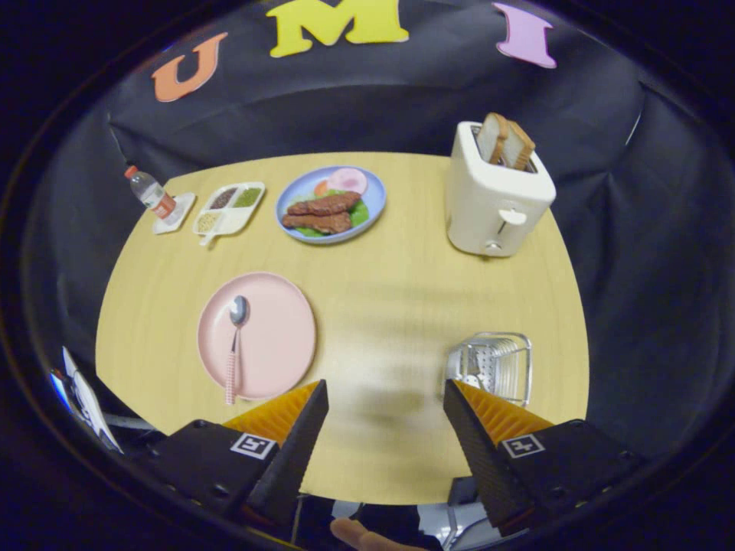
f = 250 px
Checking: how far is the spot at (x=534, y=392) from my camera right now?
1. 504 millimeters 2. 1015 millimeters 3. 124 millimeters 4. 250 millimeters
4
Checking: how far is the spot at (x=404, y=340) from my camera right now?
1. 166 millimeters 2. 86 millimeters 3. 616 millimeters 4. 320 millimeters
4
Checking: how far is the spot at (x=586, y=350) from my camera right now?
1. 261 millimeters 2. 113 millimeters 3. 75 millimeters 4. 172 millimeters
1
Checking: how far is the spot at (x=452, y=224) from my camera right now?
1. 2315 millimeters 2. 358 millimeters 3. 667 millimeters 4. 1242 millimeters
2
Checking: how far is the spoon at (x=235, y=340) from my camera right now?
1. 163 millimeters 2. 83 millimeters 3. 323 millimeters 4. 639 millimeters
3
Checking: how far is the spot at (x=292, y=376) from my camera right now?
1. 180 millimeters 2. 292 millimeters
2
